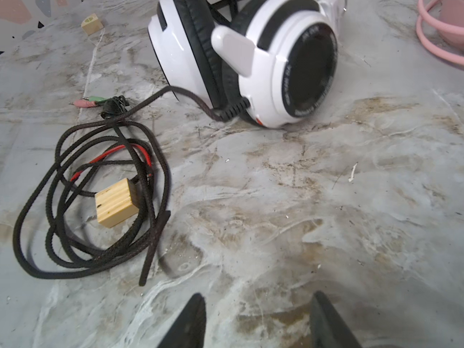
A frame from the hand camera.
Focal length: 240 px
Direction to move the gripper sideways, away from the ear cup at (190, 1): right.
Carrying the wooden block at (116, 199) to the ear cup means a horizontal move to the right in the frame.
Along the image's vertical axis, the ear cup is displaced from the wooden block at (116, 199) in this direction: up.
